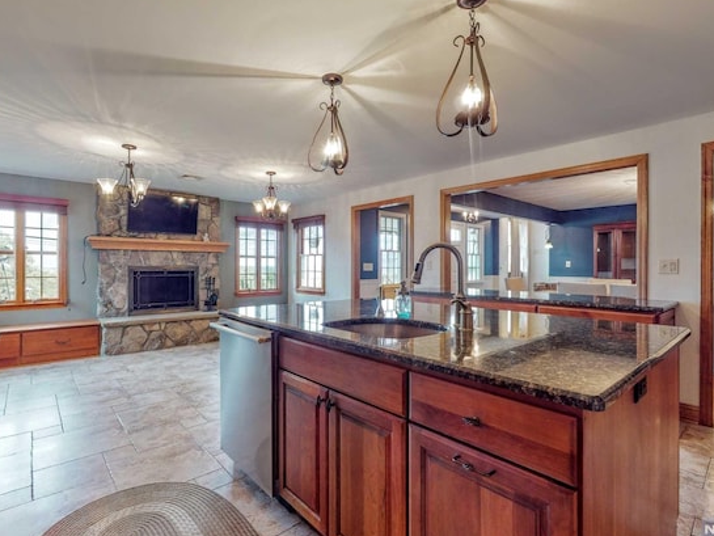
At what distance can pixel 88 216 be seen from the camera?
5214 millimetres

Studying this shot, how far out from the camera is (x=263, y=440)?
188 centimetres

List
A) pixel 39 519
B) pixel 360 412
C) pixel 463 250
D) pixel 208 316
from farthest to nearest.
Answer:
pixel 463 250, pixel 208 316, pixel 39 519, pixel 360 412

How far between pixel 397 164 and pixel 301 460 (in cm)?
340

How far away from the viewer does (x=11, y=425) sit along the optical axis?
2771mm

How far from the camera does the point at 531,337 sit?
141 centimetres

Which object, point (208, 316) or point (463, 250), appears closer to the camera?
point (208, 316)

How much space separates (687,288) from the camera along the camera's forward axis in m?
3.05

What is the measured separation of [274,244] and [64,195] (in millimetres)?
3322

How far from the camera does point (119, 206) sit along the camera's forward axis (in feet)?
17.7

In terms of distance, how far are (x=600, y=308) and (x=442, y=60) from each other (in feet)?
7.12

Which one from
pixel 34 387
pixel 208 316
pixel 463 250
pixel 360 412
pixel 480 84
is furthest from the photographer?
pixel 463 250

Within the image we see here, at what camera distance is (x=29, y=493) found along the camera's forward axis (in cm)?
197

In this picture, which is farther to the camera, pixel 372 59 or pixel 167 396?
pixel 167 396

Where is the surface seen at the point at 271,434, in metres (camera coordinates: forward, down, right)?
(1.83, 0.80, -0.41)

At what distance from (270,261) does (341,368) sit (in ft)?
19.6

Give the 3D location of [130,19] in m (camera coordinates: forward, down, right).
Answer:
(1.74, -1.17, -1.07)

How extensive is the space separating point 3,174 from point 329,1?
205 inches

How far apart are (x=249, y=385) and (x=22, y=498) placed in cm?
131

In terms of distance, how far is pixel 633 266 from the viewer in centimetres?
776

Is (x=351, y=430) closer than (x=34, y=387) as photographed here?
Yes

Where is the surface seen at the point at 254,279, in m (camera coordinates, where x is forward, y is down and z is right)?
(7.00, 0.22, -1.91)

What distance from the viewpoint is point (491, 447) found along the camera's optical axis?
3.37ft
